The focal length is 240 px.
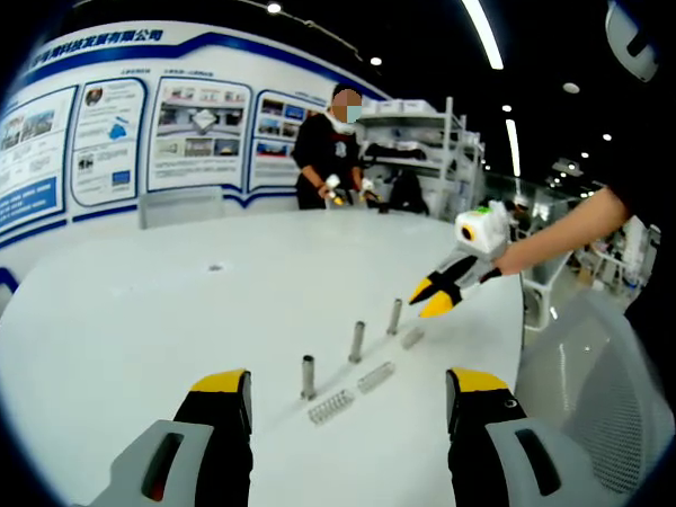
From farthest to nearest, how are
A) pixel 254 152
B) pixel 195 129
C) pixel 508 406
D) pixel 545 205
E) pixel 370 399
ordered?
pixel 545 205 → pixel 254 152 → pixel 195 129 → pixel 370 399 → pixel 508 406

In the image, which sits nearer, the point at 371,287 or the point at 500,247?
the point at 500,247

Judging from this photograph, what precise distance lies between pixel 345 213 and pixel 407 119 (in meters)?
1.836

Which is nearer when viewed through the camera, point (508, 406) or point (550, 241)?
point (508, 406)

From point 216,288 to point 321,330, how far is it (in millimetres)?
227

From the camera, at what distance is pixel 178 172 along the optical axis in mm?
1657

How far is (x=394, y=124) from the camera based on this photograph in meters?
2.784

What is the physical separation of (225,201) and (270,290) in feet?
6.562

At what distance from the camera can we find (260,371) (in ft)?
0.815

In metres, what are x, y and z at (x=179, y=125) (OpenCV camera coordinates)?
(-1.367, -1.107, 1.503)

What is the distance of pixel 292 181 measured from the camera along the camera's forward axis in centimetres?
257.0

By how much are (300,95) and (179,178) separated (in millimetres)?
1558

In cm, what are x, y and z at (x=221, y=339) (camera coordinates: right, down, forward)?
(-16.2, 11.7, 28.7)

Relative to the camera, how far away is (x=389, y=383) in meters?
0.249

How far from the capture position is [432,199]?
2.482 meters

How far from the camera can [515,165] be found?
396.2cm

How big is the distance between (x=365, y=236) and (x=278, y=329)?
2.199 ft

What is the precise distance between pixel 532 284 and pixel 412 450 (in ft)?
3.359

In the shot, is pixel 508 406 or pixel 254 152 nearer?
pixel 508 406

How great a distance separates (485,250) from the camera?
0.976 feet

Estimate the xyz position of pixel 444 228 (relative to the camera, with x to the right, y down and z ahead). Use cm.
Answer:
(68.3, -16.7, 142.4)

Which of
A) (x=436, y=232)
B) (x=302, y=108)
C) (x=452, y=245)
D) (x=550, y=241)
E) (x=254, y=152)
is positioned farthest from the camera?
(x=302, y=108)

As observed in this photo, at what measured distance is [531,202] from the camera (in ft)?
13.162
